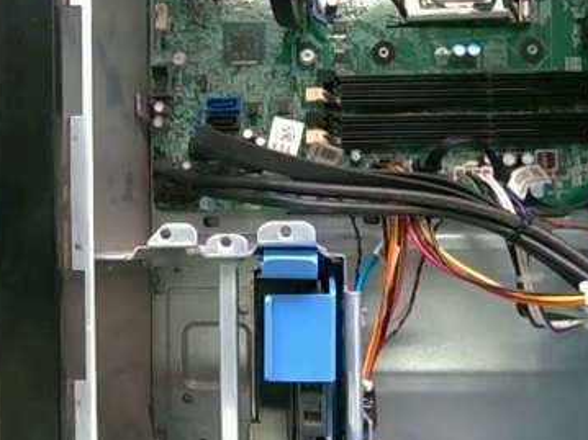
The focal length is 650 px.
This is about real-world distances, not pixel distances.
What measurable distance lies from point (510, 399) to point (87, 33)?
280 millimetres

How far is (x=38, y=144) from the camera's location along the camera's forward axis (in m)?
0.180

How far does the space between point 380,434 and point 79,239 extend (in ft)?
0.735

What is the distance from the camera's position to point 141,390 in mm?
322

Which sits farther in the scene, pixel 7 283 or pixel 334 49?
pixel 334 49

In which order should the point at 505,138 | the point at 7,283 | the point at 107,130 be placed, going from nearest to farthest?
the point at 7,283, the point at 107,130, the point at 505,138

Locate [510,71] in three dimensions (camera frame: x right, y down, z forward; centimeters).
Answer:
(11.0, -7.6, 33.3)

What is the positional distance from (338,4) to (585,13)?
4.92 inches

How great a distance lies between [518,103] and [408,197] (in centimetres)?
10.2

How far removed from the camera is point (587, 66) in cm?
33.3

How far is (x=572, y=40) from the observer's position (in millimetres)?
334

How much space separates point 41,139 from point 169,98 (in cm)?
16.3

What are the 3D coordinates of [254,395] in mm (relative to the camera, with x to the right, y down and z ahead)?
(-12, 54, 196)

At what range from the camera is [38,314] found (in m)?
0.178

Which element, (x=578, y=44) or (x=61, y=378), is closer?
(x=61, y=378)

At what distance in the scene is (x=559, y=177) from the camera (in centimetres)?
33.2

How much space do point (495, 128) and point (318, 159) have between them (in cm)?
10.4

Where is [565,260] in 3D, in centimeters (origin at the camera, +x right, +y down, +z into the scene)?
(11.0, 1.7, 26.2)

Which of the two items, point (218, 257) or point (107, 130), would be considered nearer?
point (218, 257)

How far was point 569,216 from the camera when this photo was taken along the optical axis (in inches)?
13.16

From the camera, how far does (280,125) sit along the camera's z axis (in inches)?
10.59

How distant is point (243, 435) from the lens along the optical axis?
7.75 inches

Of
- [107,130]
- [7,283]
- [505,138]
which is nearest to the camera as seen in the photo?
[7,283]
